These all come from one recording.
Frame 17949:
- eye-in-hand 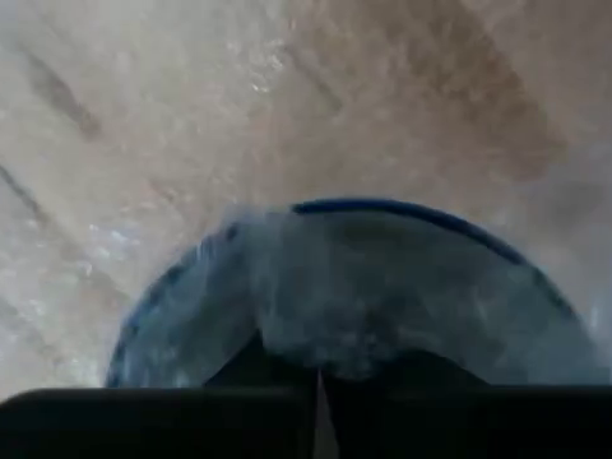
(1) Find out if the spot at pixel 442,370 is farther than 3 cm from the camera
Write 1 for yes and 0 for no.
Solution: 1
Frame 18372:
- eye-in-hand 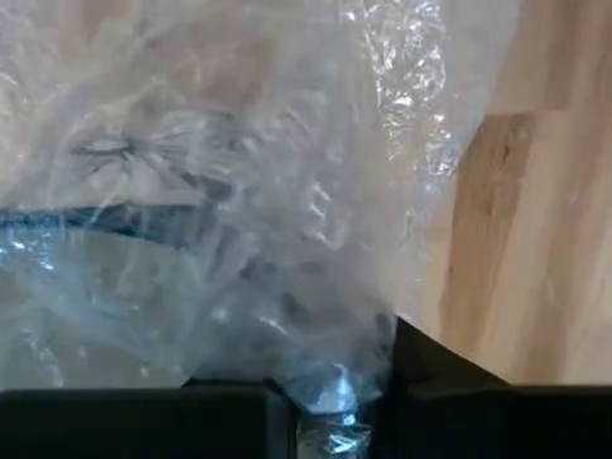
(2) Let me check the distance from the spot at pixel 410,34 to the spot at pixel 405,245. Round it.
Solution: 8 cm
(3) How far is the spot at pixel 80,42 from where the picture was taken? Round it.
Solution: 13 cm
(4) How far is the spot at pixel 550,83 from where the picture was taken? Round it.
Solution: 15 cm
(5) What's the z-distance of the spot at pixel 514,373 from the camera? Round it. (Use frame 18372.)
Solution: 22 cm
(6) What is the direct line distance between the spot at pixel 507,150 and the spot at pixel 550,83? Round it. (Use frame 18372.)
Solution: 3 cm
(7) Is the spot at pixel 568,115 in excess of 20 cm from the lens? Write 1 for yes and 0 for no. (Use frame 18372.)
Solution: 0
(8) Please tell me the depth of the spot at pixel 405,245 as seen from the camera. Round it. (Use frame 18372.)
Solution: 18 cm
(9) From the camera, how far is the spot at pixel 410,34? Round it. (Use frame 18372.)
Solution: 15 cm
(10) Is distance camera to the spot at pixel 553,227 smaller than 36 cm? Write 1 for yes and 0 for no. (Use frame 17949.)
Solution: 1
